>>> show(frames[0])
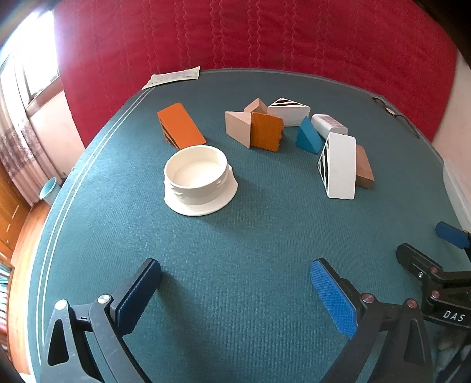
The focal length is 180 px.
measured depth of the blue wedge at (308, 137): 17 centimetres
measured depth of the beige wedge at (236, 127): 18 centimetres
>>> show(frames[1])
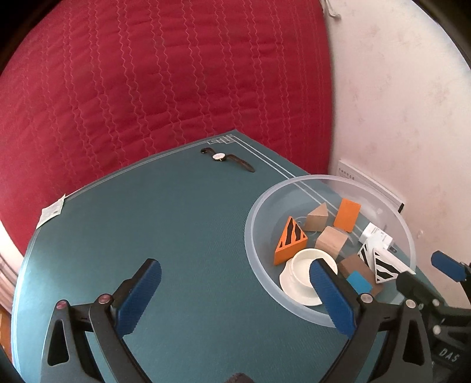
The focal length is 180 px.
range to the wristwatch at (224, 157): 40 centimetres
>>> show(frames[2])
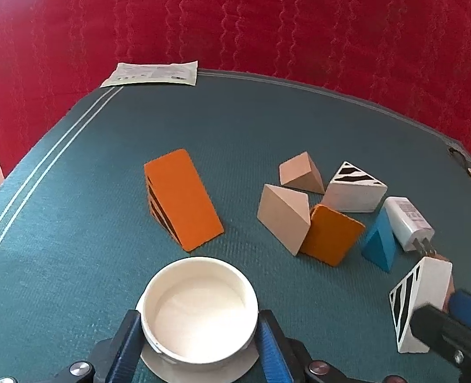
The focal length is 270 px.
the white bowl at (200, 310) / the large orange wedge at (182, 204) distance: 7 centimetres
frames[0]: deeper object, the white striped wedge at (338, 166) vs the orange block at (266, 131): the orange block
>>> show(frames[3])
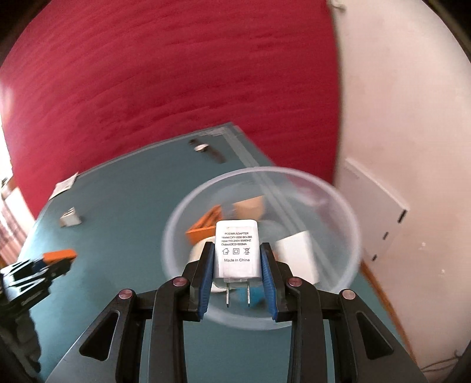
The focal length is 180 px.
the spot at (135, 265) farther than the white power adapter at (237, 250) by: 10 centimetres
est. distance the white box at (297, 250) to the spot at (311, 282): 4 centimetres
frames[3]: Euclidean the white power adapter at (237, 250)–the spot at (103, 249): 26 centimetres
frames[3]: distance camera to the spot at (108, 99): 43 centimetres
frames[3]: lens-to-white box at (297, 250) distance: 16 centimetres
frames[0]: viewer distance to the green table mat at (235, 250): 12 centimetres
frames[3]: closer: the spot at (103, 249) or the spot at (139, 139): the spot at (103, 249)
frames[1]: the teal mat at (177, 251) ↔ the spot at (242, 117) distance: 50 centimetres
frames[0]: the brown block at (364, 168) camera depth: 15 centimetres
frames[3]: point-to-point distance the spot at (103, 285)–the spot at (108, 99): 58 centimetres
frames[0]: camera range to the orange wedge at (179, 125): 17 centimetres
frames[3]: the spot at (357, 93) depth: 53 centimetres
